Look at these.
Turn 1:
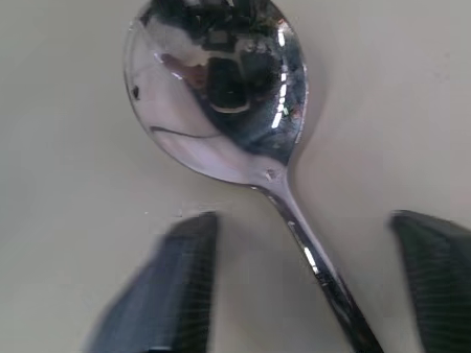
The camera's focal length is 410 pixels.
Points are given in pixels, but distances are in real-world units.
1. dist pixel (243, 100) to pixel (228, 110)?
~0.4 cm
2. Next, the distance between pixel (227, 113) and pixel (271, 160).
~1.6 cm
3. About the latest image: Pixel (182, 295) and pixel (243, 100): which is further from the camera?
Pixel (243, 100)
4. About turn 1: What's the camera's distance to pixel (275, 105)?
~10.4 cm
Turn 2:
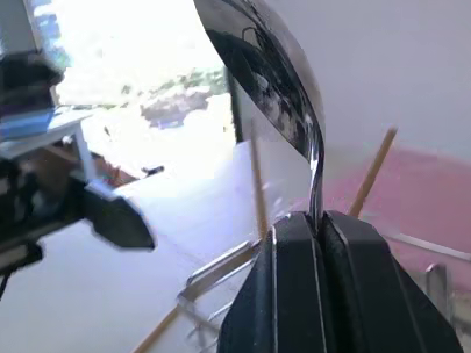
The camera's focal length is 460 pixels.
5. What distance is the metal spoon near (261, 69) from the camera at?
~10.8 cm
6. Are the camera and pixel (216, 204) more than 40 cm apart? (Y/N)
Y
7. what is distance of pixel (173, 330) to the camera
~47.0 cm
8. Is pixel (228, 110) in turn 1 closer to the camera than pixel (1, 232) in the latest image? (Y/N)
Y
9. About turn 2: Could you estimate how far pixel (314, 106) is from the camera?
~10.1 cm
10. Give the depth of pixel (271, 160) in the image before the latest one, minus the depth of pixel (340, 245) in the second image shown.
2.6 cm
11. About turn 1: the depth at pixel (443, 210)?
~10.3 cm
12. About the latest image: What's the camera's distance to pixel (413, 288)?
~6.8 cm
